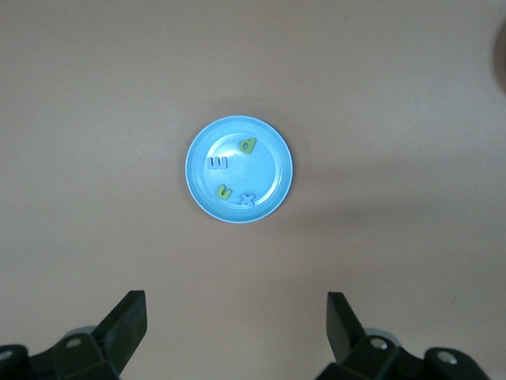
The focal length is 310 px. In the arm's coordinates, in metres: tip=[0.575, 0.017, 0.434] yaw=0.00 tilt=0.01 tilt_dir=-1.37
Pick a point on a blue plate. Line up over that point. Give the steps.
Blue plate: at (273, 178)
Spot straight below the gripper: (250, 203)
Gap right in the image ≈ 0.046 m
Gap up in the image ≈ 0.047 m
Image right, in the arm's axes = (cos(yaw), sin(yaw)) = (cos(0.00), sin(0.00)) = (1.000, 0.000)
Image up, in the arm's axes = (-sin(yaw), cos(yaw)) = (0.000, 1.000)
Move = gap right · image right + gap up · image up = 0.046 · (1.000, 0.000) + 0.047 · (0.000, 1.000) = (0.046, 0.047) m
New position = tip + move = (0.575, 0.017) + (0.046, 0.047) = (0.621, 0.064) m
Distance to move = √(0.046² + 0.047²) = 0.066 m
Lined up before moving (within 0.02 m)? 0.066 ≥ 0.02, so no
